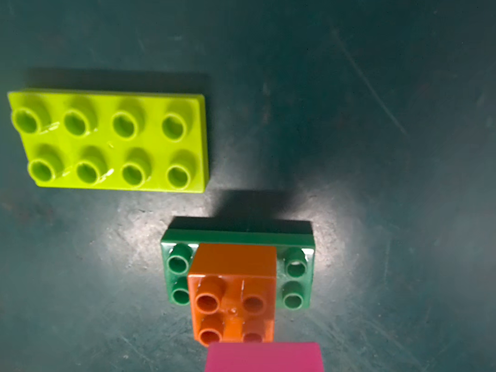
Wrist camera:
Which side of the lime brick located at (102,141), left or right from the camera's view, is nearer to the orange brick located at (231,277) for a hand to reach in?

right

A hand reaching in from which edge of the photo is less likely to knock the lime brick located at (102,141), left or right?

right

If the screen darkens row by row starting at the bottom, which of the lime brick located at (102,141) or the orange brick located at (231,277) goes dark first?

the orange brick

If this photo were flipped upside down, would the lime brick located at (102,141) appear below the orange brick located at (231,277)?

yes

